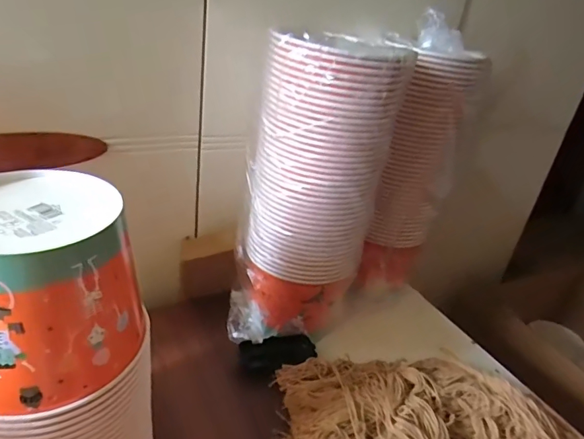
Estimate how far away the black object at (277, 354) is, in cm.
63.4
